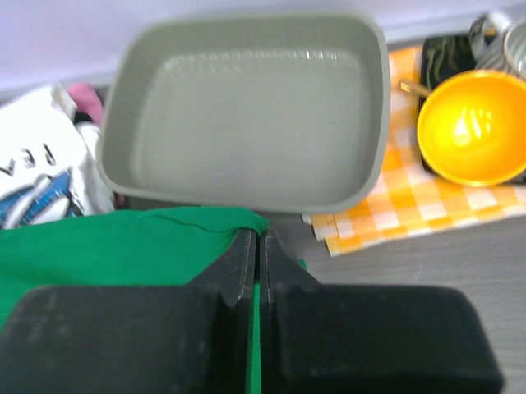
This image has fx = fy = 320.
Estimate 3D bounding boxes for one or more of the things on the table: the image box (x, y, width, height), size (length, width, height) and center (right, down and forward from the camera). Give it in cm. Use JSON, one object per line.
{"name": "gray plastic bin", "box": [98, 12, 292, 201], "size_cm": [35.1, 25.0, 7.2], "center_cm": [-3.0, -10.5, 41.7]}

